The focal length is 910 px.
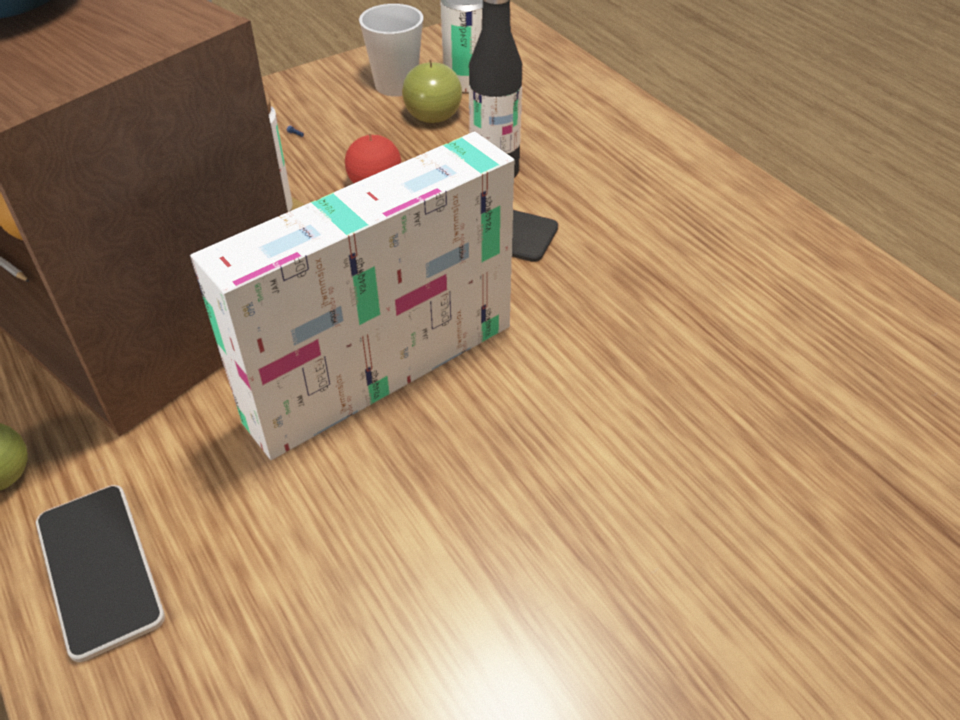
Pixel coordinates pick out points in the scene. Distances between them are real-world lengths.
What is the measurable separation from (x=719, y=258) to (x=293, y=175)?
512 millimetres

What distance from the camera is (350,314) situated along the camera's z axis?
2.474ft

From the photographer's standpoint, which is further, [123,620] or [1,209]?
[1,209]

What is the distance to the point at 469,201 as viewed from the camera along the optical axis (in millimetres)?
766

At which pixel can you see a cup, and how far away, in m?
[392,47], 1.161 m

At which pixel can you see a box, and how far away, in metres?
[362,290], 0.746 metres

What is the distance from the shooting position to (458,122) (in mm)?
1177

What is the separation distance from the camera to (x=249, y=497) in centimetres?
77.4

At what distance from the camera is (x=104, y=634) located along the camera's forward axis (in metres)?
0.679

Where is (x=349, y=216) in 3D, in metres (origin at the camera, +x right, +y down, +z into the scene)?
(-0.103, -0.113, 0.717)

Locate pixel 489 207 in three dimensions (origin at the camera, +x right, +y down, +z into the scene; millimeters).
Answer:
(8, -132, 787)

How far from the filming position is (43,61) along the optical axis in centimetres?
66.6

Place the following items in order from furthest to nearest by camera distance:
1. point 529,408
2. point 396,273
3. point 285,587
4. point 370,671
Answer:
point 529,408, point 396,273, point 285,587, point 370,671

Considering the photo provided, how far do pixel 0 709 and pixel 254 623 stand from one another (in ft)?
2.684

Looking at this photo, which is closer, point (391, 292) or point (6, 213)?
point (391, 292)

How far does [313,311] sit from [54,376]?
0.309 metres

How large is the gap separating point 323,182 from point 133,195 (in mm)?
402

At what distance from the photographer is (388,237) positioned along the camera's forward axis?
729 mm

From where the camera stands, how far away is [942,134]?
2.262 metres
